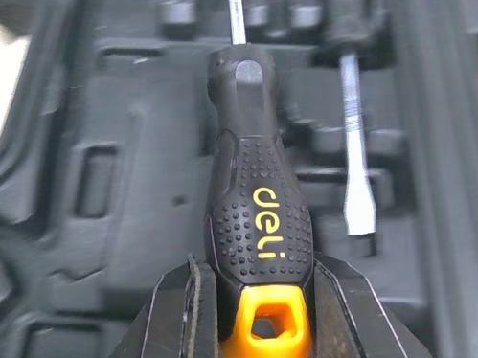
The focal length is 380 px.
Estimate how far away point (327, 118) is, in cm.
13.7
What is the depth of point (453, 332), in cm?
10.6
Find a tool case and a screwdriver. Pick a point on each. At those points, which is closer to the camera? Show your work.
Tool case: pixel (54, 234), depth ≈ 12.8 cm
Screwdriver: pixel (259, 234), depth ≈ 8.5 cm
Comparison: 8.5 < 12.8
Closer: screwdriver
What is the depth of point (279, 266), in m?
0.083
